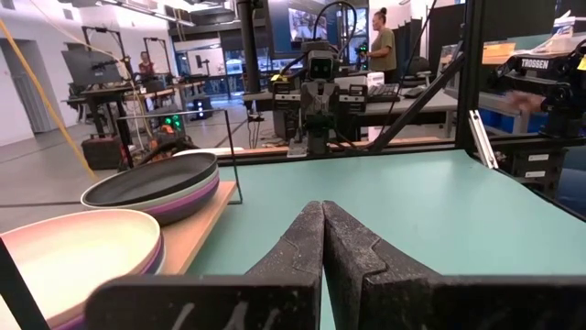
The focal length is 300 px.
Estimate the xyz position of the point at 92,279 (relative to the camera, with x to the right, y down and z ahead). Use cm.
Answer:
(-19.2, 10.5, 27.7)

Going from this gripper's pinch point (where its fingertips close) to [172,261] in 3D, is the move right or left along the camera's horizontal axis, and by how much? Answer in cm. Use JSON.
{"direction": "left", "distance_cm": 14.9}

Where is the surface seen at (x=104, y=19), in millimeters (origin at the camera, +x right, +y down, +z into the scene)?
(-2723, -2111, 4186)

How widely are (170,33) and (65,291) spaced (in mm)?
4963

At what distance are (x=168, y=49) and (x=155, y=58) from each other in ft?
0.79

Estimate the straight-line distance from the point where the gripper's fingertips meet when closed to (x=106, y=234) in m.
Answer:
0.32

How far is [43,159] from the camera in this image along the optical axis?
14.026ft

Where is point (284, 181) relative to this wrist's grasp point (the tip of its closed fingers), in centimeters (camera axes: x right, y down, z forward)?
(-3.5, 1.0, 54.4)

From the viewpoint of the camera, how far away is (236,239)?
1.473 ft

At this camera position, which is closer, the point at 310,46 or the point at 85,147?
the point at 310,46

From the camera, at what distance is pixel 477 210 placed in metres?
0.46

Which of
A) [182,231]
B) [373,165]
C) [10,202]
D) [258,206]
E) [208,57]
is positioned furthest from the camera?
[208,57]

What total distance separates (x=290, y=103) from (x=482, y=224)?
0.38 m

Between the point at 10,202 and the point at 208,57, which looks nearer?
the point at 10,202

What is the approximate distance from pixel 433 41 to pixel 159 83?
4060mm

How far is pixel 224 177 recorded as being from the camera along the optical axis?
0.69m

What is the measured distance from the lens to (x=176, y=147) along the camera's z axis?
2.69 m

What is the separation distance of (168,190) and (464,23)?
0.71 meters

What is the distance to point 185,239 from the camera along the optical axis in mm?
375

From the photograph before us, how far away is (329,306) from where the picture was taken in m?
0.31

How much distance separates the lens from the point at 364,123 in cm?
105.1

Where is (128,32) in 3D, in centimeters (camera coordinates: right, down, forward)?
(-245.3, -198.4, 431.5)

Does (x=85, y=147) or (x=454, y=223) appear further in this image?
(x=85, y=147)

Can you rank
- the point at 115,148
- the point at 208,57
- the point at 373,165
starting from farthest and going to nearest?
the point at 208,57 → the point at 115,148 → the point at 373,165

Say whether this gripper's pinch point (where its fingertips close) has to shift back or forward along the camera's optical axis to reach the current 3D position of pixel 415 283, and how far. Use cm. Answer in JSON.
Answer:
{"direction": "back", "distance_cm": 6.9}

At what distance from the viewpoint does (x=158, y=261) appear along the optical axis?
27.9cm

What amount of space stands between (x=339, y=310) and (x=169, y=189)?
1.157ft
